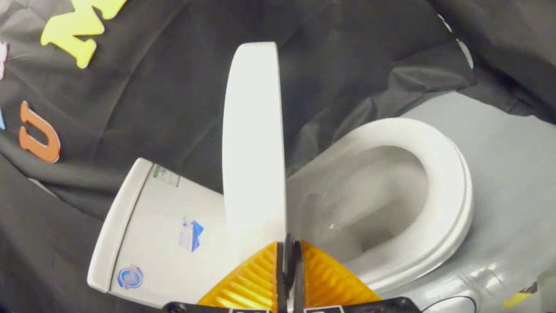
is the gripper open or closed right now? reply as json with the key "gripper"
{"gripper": "closed"}
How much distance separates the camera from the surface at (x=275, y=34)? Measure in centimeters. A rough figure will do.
78 cm
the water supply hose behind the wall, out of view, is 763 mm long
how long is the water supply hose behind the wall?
the water supply hose is 763 mm long.
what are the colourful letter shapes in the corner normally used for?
they're normally used for decorating or spelling out words.
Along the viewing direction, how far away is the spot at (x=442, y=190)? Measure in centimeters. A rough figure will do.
27 cm
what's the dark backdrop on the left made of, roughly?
black wrinkled fabric
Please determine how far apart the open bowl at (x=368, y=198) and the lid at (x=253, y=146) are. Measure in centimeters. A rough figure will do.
41 cm
